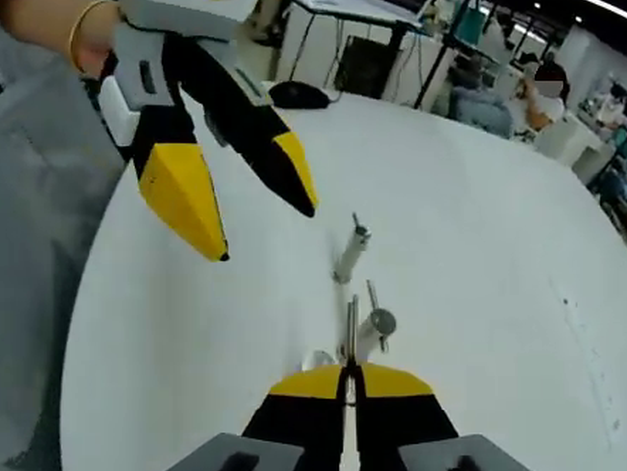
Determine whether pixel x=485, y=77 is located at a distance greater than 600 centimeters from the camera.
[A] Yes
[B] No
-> B
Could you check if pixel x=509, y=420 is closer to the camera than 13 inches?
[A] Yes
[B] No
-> A
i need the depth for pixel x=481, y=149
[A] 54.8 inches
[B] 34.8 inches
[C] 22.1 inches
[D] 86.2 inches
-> C
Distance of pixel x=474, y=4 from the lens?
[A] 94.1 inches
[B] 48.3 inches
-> B
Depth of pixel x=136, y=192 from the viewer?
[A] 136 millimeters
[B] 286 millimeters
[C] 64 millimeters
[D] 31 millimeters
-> B
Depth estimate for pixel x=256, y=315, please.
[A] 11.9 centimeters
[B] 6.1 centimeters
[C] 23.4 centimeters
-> C
